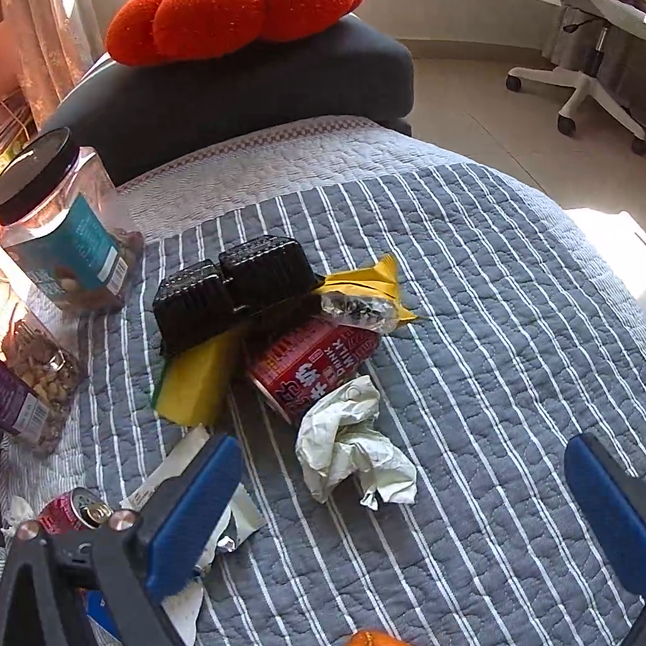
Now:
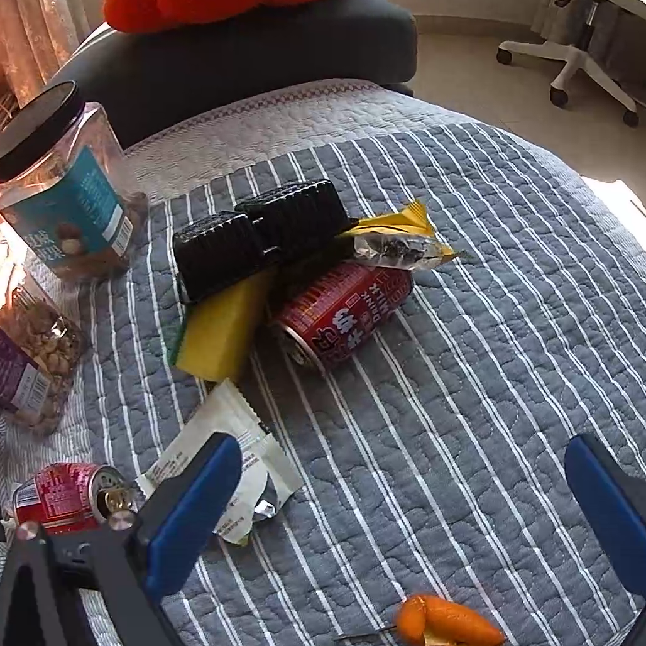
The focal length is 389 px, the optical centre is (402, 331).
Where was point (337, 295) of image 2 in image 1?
[301, 351]
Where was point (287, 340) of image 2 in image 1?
[258, 388]
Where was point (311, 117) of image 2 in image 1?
[302, 158]
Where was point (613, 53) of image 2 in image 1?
[622, 79]
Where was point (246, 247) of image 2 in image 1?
[218, 305]
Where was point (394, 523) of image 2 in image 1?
[349, 563]
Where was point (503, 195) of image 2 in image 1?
[486, 241]
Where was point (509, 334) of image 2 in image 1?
[477, 388]
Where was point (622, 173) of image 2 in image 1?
[628, 204]
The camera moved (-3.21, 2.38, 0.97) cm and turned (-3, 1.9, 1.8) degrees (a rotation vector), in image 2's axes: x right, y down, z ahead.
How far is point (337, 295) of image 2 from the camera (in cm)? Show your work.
Same point in image 1: (301, 351)
Lens distortion: small
With the camera's turn undone = (301, 351) rotated by (3, -1.9, -1.8) degrees = (288, 334)
Disparity in x = 288 − 337 = -49 px
Pixels from centre = 288 − 402 = -114 px
Depth = (focal length × move right − pixels from centre × move ahead) ÷ disparity = (389 × (-3.21) − (-114) × 0.97) ÷ (-49) = (-1248.69 − (-110.58)) ÷ (-49) = -1138.11 ÷ (-49) = 23.2 cm
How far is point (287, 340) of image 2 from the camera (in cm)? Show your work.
Same point in image 1: (258, 388)
Lens distortion: too large to triangulate
Estimated depth ≈ 23.6 cm
